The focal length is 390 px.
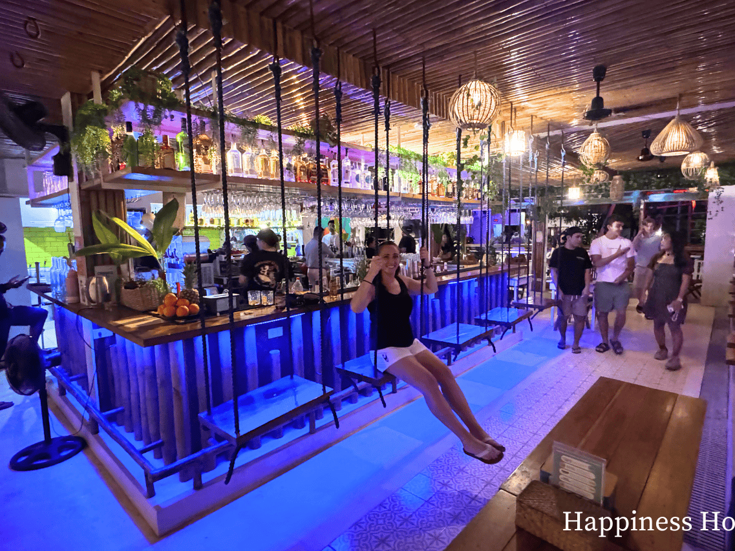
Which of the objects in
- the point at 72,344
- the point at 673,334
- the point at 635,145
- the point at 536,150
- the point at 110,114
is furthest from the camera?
the point at 635,145

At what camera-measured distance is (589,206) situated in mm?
13415

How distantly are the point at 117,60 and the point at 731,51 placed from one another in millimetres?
5155

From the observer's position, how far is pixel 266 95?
4197 mm

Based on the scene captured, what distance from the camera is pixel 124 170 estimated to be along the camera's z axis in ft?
9.10

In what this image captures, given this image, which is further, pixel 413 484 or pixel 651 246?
pixel 651 246

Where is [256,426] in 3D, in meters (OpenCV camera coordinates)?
(-0.57, 0.79, 2.07)

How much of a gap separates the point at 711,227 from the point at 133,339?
11393mm

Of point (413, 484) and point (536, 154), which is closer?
point (413, 484)

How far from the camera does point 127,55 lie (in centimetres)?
309

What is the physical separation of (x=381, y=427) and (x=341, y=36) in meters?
3.28

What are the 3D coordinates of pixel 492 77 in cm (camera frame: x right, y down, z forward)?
(126, -198, 388)

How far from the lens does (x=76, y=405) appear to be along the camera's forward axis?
3.73 meters

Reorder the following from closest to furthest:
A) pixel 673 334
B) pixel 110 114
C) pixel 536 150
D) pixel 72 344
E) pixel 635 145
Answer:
1. pixel 110 114
2. pixel 72 344
3. pixel 673 334
4. pixel 536 150
5. pixel 635 145

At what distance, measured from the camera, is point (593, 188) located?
1144 centimetres

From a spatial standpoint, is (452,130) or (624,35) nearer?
(624,35)

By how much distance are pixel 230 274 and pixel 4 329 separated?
12.2 ft

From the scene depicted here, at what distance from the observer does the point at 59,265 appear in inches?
153

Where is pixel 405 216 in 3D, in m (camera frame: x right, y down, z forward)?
(0.59, -0.88, 5.88)

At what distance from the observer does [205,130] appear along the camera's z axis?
3133mm

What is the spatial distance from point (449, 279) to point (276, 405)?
113 inches

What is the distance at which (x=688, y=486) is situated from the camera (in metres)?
1.57

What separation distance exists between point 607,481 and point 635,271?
23.4 ft
